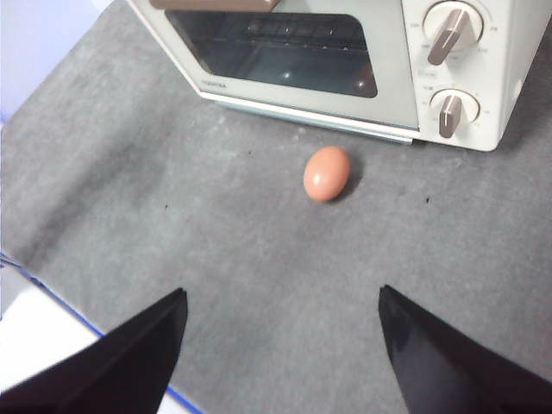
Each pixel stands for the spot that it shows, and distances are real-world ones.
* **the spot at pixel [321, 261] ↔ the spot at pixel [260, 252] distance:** 6.7 cm
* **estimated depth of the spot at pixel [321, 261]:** 37.0 cm
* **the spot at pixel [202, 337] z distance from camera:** 37.7 cm
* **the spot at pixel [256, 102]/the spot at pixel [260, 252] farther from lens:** The spot at pixel [256, 102]
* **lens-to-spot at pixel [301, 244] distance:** 38.7 cm
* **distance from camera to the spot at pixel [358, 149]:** 41.7 cm
